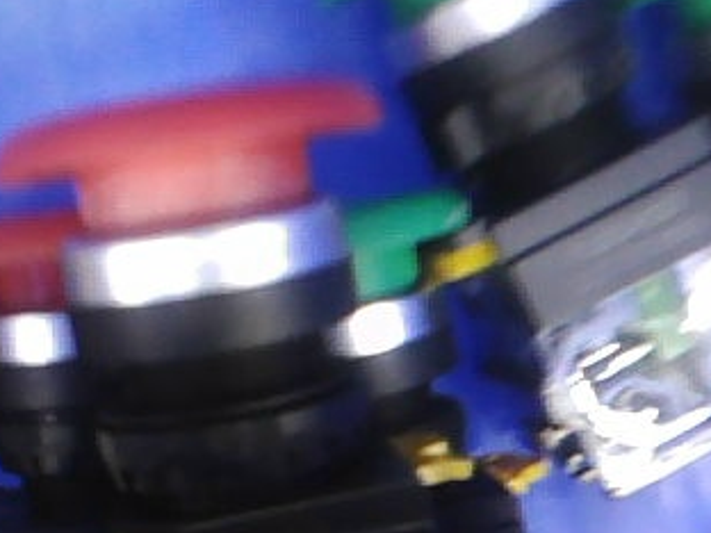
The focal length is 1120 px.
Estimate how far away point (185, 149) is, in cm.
10.1
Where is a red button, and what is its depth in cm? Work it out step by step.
Location: (165, 162)
Edge pixels: (179, 97), (200, 223)
Size in the image = √((200 − 179)² + (223 − 97)²) = 128 px
Actual size ≈ 1.1 cm
Distance = focal length × actual size / size in the image = 1120 × 1.1 / 128 = 9.6 cm
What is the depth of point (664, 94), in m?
0.156
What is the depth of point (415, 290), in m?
0.133
